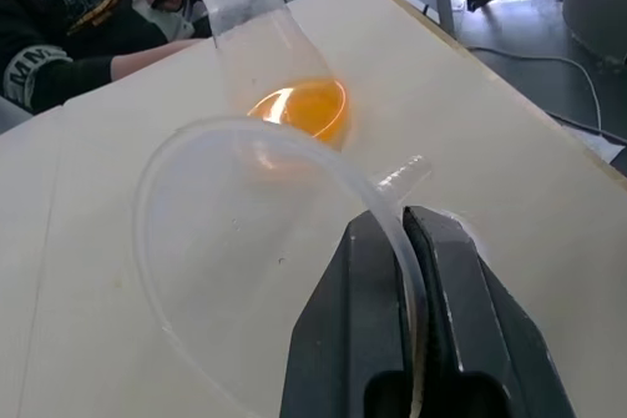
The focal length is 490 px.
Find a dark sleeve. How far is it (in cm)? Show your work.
Location: (8, 56)
Edge pixels: (4, 95), (40, 34)
Span in the image = sqrt((40 - 4)**2 + (95 - 34)**2) = 71 px
Actual span ~ 12.0 cm
Depth = focal length * actual span / span in the image = 490 * 12.0 / 71 = 82.8 cm
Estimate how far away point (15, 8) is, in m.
0.834
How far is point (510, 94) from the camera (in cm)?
38.1
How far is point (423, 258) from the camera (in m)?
0.076
